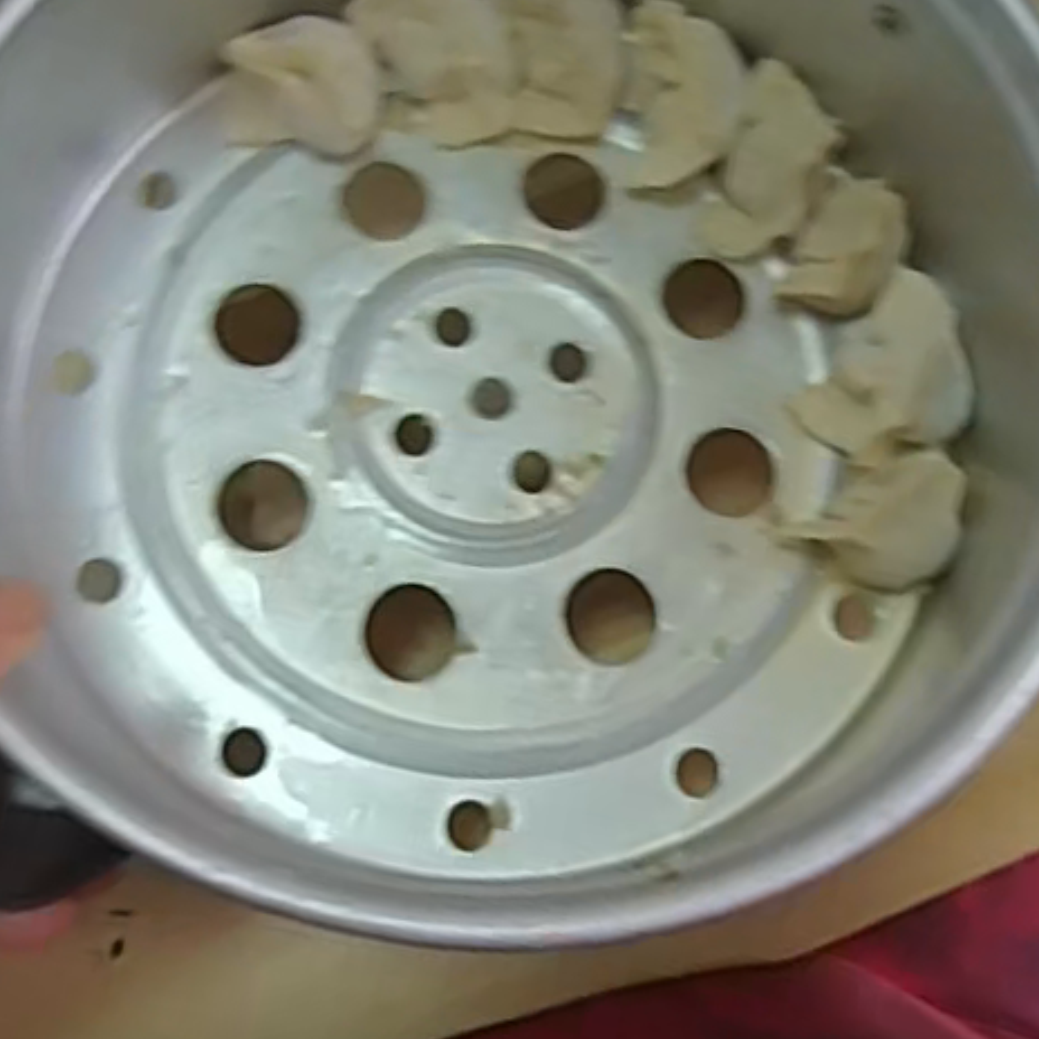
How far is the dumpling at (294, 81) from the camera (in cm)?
34.4
